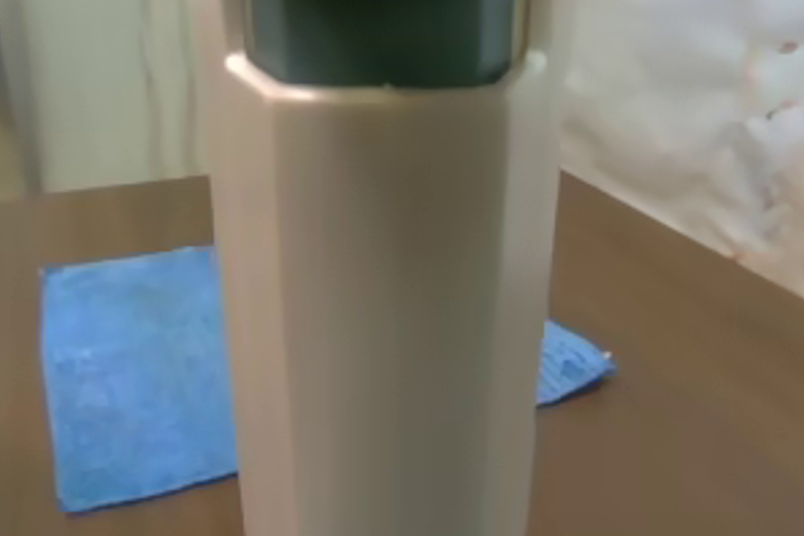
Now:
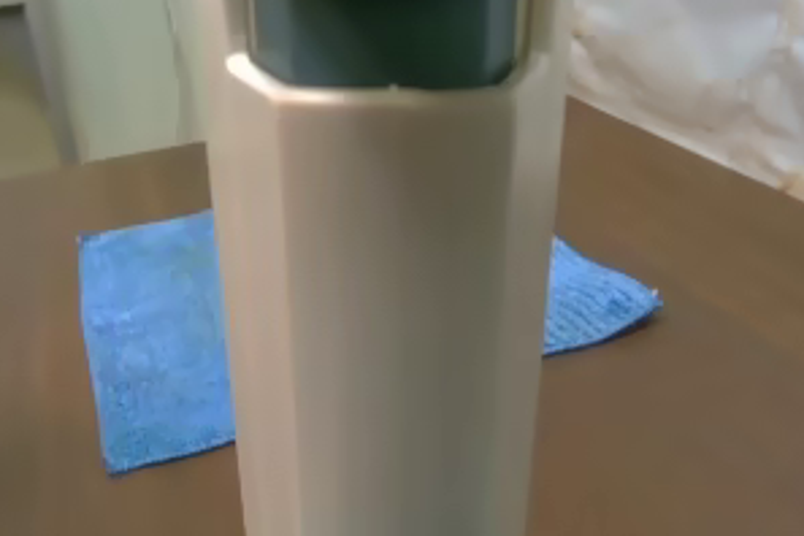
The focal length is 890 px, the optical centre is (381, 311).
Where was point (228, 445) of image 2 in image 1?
[185, 489]
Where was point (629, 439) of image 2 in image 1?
[578, 501]
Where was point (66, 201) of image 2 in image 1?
[31, 232]
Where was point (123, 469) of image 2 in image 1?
[78, 510]
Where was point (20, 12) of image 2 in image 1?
out of view
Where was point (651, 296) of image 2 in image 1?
[603, 359]
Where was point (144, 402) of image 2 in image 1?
[102, 442]
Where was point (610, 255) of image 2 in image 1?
[566, 316]
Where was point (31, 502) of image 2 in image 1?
out of view
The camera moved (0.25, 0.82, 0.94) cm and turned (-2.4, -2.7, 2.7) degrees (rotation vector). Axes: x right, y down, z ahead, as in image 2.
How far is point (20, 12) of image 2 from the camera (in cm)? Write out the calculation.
Match in image 1: out of view, so can't triangulate
Depth ~ 134.0 cm
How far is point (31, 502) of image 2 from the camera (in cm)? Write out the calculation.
Match in image 1: out of view, so can't triangulate
Depth ~ 40.3 cm
